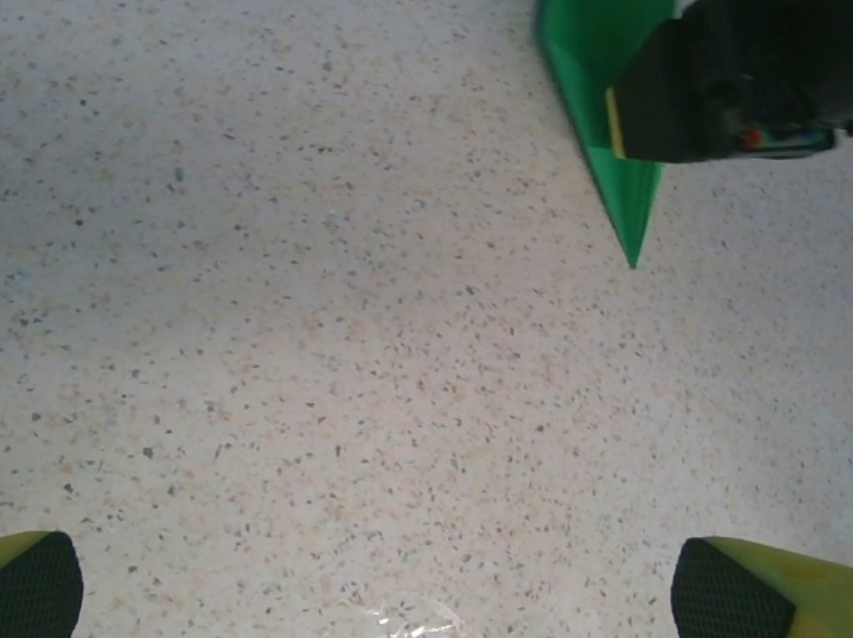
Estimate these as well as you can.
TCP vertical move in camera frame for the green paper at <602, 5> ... up
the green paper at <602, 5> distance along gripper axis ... 30 cm
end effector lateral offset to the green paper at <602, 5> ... right 12 cm
